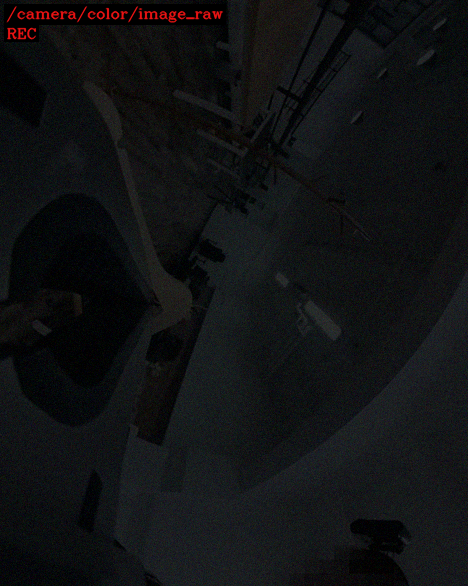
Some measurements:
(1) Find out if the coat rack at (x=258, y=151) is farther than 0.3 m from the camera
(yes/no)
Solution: Yes.
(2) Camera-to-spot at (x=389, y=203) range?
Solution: The range from the camera to the spot at (x=389, y=203) is 2.92 m.
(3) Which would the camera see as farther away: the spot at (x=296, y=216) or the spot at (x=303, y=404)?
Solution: For the spot at (x=296, y=216) versus the spot at (x=303, y=404), the deeper object is the spot at (x=296, y=216).
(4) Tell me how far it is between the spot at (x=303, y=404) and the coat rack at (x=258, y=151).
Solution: The real-world distance between the spot at (x=303, y=404) and the coat rack at (x=258, y=151) is approximately 2.88 m.
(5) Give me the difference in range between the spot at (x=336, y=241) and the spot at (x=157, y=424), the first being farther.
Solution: With the spot at (x=157, y=424) set to zero depth, the spot at (x=336, y=241) sits at 2.63 m.
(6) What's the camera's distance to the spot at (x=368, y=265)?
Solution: The camera sees the spot at (x=368, y=265) at a depth of 2.87 m.
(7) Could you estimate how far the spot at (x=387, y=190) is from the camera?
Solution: In this image, the depth of the spot at (x=387, y=190) is roughly 3.10 m.
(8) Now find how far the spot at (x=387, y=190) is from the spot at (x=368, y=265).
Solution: The distance separating the spot at (x=368, y=265) and the spot at (x=387, y=190) is roughly 2.01 m.
